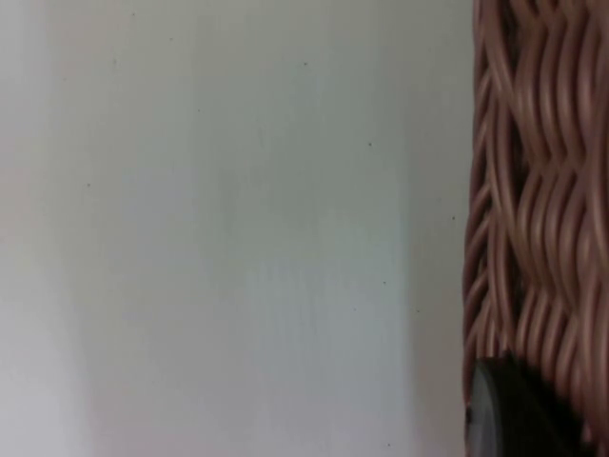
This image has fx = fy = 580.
Can you tell how far the spot at pixel (228,311) is from the camera? (in centimeters)
Answer:
approximately 22.7 centimetres
Can you tell how far the spot at pixel (348,126) is from the camera? (in centimeters)
Answer:
approximately 23.7 centimetres
Can you tell how far the spot at pixel (424,104) is from the camera? (in centimeters)
Answer:
approximately 24.9 centimetres
